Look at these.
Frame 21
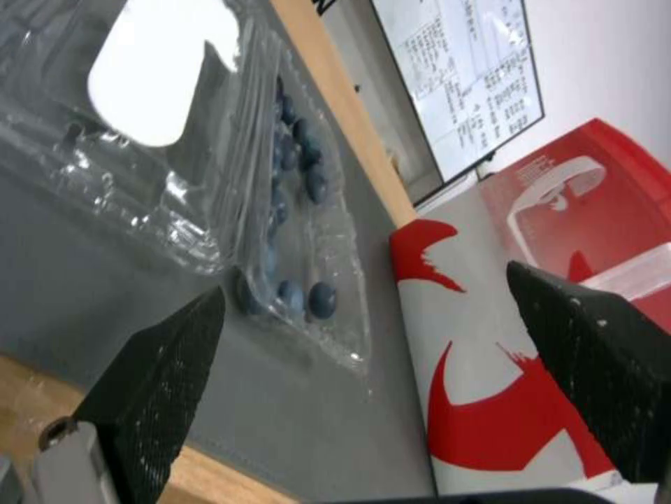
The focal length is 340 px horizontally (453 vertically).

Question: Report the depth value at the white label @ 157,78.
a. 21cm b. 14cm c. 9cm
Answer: b. 14cm

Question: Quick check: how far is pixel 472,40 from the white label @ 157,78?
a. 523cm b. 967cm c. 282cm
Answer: c. 282cm

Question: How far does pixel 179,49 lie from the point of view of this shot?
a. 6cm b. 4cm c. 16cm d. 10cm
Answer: c. 16cm

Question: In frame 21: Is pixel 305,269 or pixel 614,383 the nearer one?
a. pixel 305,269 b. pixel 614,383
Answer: b. pixel 614,383

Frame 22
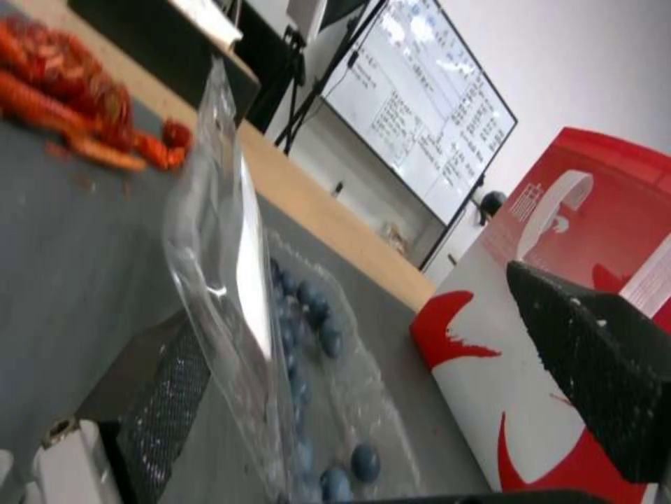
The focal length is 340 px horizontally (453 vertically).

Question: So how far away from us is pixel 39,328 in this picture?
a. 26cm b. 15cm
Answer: b. 15cm

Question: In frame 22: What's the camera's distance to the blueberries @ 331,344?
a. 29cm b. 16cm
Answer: a. 29cm

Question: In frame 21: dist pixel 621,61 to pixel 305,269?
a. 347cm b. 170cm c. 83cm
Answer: a. 347cm

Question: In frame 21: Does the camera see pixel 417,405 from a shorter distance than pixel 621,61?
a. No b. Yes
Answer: b. Yes

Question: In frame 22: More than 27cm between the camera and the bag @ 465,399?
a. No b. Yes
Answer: b. Yes

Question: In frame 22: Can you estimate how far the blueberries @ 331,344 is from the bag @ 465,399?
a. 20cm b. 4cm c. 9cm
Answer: a. 20cm

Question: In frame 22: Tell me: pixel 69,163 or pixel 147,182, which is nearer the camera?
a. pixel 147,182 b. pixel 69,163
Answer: b. pixel 69,163

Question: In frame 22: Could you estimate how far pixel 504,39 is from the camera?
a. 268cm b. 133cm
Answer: a. 268cm

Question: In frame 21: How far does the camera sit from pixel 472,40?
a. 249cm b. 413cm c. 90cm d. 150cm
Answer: a. 249cm

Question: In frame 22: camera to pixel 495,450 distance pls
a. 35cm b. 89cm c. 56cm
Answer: a. 35cm

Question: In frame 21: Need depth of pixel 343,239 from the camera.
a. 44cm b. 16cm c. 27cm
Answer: c. 27cm

